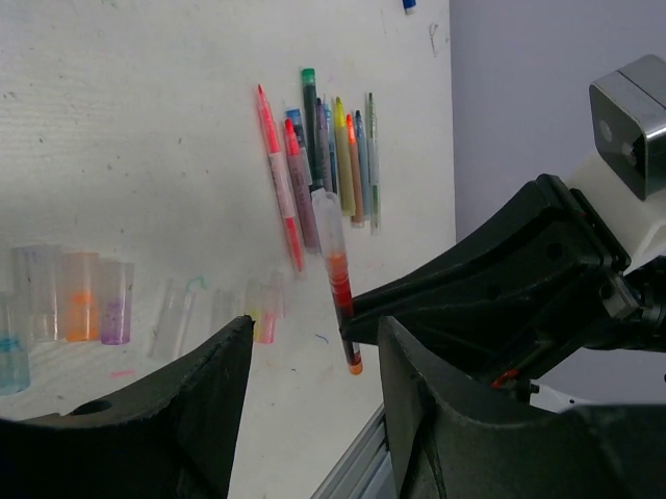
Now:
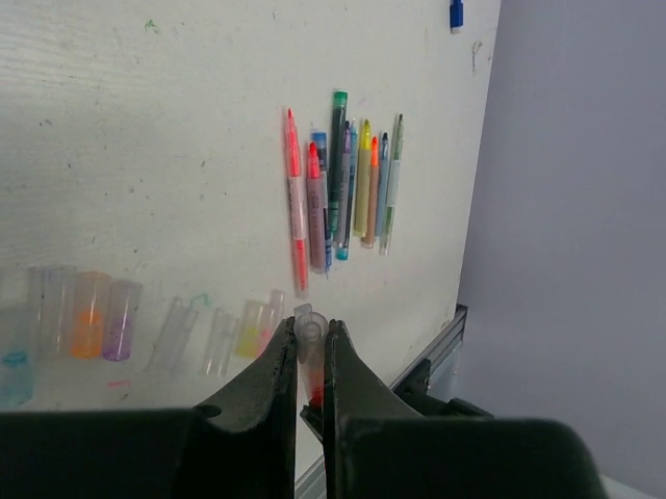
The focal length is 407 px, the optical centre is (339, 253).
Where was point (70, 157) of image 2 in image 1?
[41, 132]
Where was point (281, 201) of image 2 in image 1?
[264, 179]
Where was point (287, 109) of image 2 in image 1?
[257, 86]
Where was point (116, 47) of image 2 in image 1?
[73, 20]
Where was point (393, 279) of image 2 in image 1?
[390, 260]
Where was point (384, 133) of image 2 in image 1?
[356, 111]
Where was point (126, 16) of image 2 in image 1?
out of view
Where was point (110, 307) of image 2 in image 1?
[103, 289]
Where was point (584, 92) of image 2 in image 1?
[543, 57]
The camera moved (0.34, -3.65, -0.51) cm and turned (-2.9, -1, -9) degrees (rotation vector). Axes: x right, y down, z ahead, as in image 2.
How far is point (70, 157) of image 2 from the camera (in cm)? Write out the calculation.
Same point in image 1: (41, 132)
Lens distortion: small
Without the rotation = (41, 132) rotated by (2.9, 1, 9) degrees = (70, 66)
Disparity in y = 66 - 157 = -91 px
Pixels from centre = 66 - 253 = -187 px
Depth = (focal length · move down - pixels from centre · move ahead) / disparity = (407 · (-3.65) - (-187) · (-0.51)) / (-91) = (-1485.55 - 95.37) / (-91) = -1580.92 / (-91) = 17.4 cm
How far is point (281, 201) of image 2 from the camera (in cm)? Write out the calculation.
Same point in image 1: (264, 179)
Lens distortion: small
Without the rotation = (264, 179) rotated by (2.9, 1, 9) degrees = (285, 147)
Disparity in y = 147 - 201 = -54 px
Pixels from centre = 147 - 253 = -106 px
Depth = (focal length · move down - pixels from centre · move ahead) / disparity = (407 · (-3.65) - (-106) · (-0.51)) / (-54) = (-1485.55 - 54.06) / (-54) = -1539.61 / (-54) = 28.5 cm
